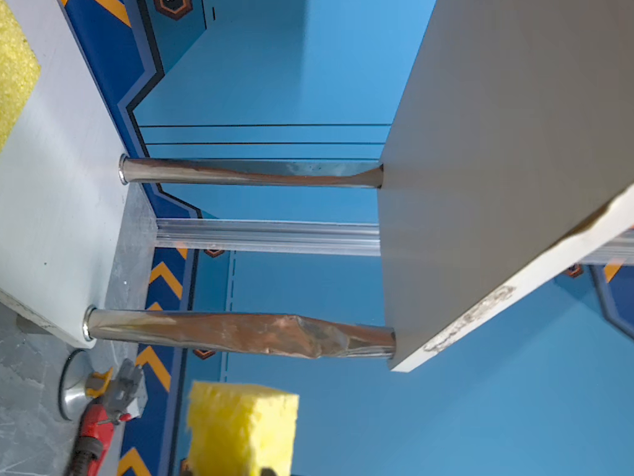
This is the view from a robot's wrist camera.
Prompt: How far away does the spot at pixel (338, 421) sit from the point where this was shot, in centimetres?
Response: About 72.1 centimetres

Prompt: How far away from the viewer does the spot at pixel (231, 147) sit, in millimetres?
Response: About 657 millimetres

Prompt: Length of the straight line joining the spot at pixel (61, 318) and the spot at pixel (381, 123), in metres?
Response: About 0.496 metres

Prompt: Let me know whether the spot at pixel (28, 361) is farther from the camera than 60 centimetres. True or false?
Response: False

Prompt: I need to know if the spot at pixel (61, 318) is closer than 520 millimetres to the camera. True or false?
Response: True

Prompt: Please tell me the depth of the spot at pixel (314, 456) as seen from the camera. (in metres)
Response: About 0.692 metres

